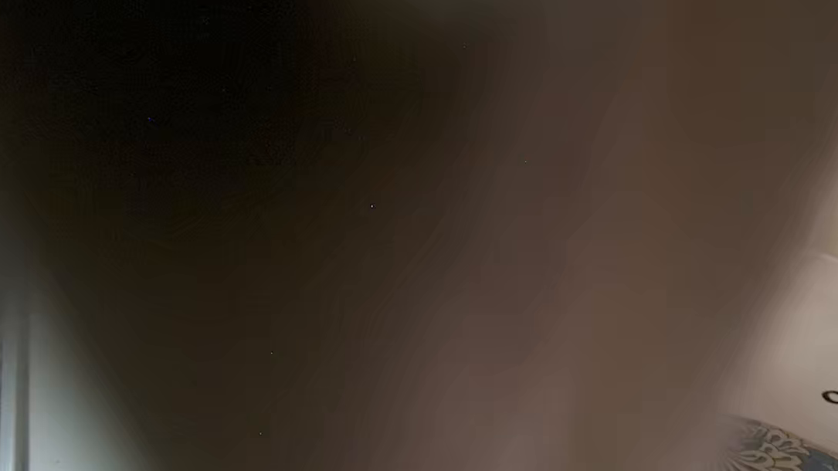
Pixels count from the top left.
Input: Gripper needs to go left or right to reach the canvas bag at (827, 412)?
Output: right
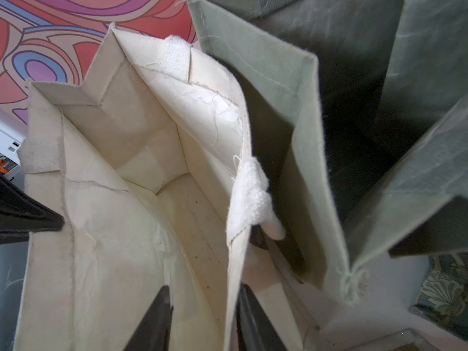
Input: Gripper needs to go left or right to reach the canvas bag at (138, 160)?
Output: left
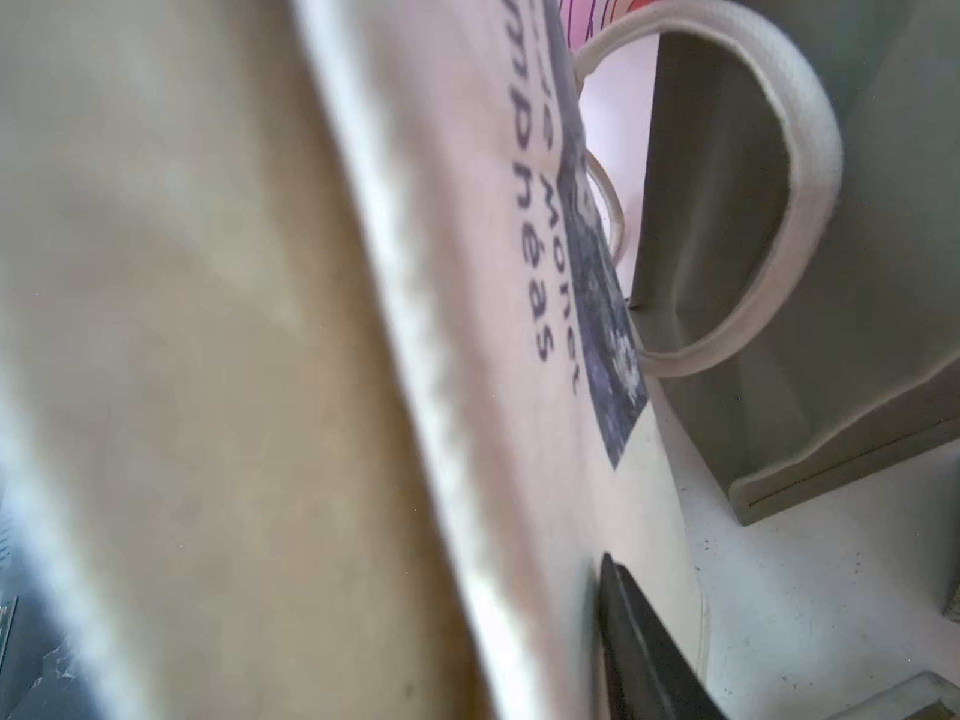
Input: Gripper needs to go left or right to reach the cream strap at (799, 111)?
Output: right
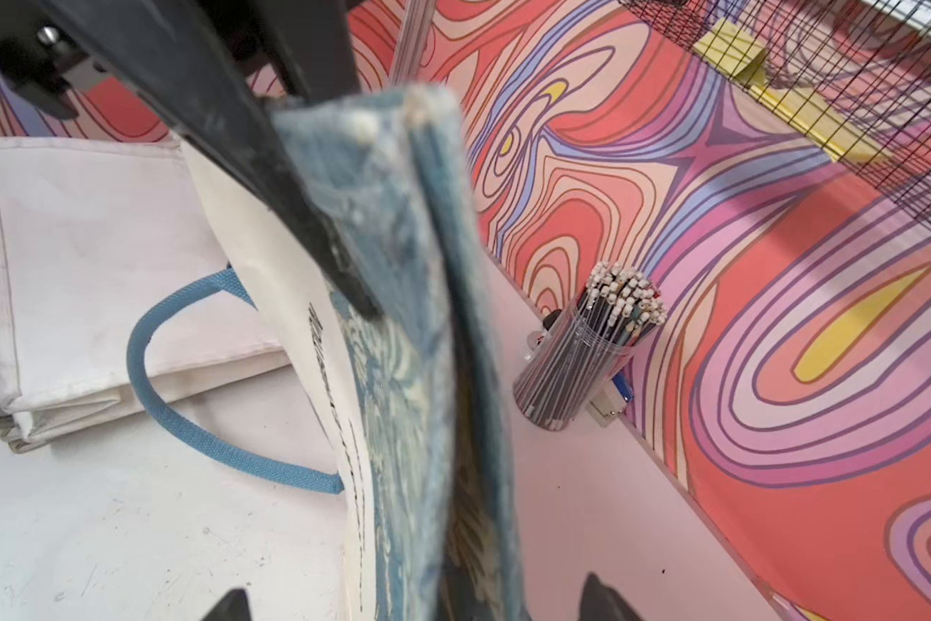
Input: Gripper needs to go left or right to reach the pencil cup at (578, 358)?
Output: right
